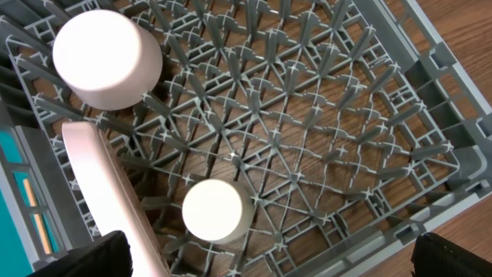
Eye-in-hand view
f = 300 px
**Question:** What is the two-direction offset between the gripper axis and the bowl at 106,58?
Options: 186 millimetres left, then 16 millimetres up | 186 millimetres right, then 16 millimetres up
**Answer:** 186 millimetres left, then 16 millimetres up

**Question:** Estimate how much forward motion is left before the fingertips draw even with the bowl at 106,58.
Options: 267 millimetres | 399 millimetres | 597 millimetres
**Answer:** 267 millimetres

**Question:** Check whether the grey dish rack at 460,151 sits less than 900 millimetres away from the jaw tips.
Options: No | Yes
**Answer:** Yes

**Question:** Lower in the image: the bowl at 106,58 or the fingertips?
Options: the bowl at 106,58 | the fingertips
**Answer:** the fingertips

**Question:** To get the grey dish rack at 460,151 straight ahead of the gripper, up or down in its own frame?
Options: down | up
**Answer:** down

